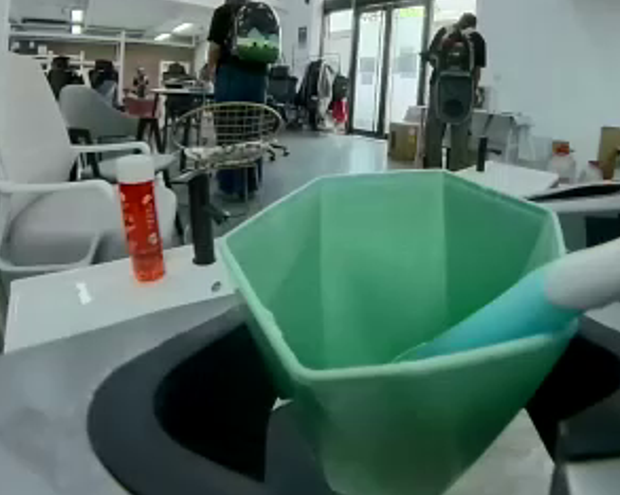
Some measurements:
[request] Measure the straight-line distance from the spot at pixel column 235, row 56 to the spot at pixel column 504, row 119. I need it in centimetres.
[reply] 239.5 centimetres
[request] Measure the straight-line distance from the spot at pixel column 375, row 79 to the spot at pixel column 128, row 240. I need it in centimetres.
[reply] 535.1 centimetres
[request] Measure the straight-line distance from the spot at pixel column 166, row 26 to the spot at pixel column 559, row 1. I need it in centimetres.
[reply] 704.9 centimetres
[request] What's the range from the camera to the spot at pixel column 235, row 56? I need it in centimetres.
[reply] 176.3 centimetres
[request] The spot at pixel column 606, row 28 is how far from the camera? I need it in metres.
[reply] 1.890 metres
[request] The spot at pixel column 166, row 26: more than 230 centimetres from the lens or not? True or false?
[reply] true
